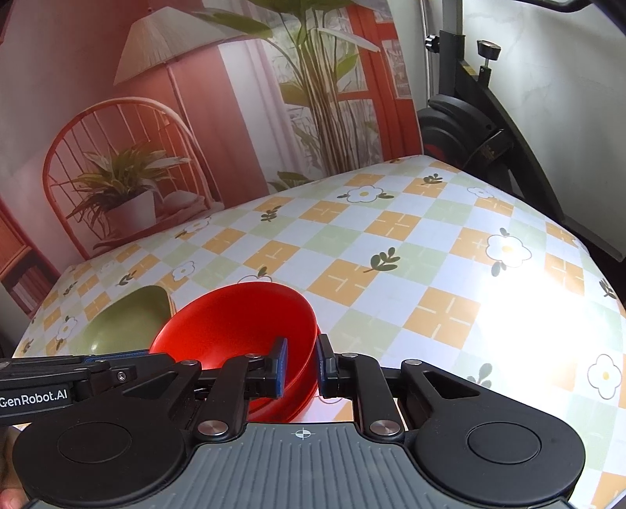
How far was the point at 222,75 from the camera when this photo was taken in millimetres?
476

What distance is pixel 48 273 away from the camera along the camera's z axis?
62.0cm

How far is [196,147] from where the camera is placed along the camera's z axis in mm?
565

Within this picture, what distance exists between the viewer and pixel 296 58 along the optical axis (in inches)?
19.11

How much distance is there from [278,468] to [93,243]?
31.78 inches

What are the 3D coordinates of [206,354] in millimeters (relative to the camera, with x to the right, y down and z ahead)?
(-66, 58, 195)

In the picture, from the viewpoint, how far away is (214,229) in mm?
482

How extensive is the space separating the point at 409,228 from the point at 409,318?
138 millimetres

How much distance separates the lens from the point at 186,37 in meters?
0.399

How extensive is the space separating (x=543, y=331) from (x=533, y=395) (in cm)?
6.6

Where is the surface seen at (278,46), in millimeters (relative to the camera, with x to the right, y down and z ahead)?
(-42, -464, 464)

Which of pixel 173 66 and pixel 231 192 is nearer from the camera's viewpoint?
pixel 173 66

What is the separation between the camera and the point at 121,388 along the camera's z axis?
0.066m

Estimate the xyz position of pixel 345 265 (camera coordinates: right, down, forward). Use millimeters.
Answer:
(51, -9, 320)

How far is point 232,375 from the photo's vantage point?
8.7 centimetres

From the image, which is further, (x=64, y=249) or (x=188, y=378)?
(x=64, y=249)

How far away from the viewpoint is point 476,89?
1.511ft

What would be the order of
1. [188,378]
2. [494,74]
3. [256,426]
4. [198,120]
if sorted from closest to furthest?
[256,426], [188,378], [198,120], [494,74]

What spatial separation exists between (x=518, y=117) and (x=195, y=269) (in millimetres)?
953

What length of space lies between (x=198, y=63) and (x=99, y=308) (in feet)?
1.624

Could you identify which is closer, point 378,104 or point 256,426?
point 256,426

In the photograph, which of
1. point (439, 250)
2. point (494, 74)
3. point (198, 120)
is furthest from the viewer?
point (494, 74)

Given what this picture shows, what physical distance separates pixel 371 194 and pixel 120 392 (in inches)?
16.60
